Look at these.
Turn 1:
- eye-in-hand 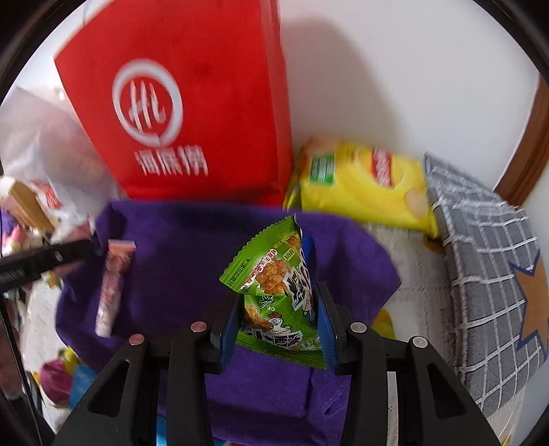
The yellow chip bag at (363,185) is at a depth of 0.206 m.
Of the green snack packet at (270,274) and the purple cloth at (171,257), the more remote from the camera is the purple cloth.
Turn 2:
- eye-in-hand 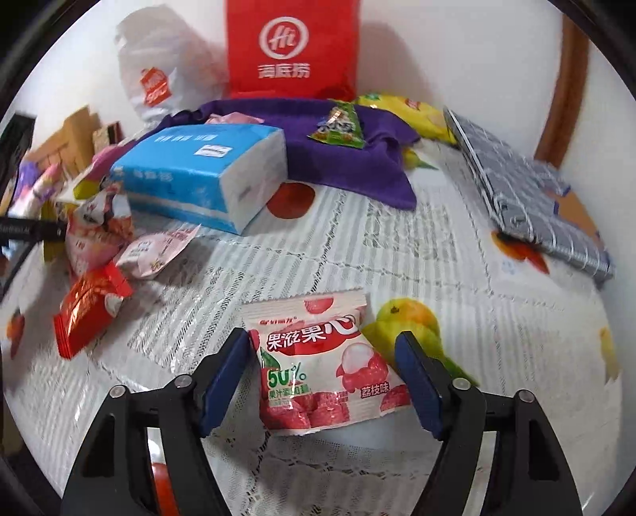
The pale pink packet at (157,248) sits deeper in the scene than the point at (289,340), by 0.033 m.
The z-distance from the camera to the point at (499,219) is 0.180 m.
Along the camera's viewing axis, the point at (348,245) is 0.168 m out.
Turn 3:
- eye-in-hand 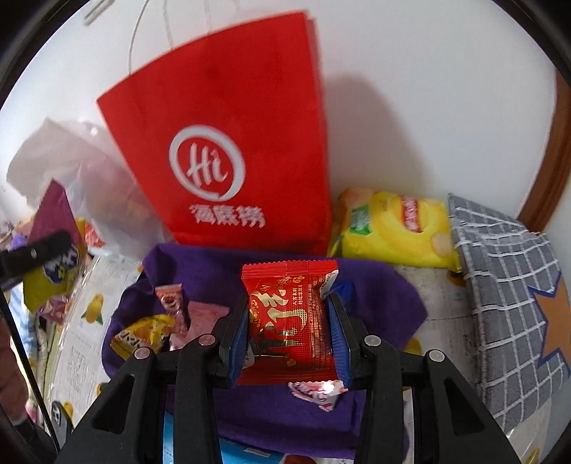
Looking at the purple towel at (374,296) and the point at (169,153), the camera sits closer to the point at (169,153).
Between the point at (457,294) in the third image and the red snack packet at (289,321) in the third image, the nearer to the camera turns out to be the red snack packet at (289,321) in the third image.
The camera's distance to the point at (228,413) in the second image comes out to 0.092 m.
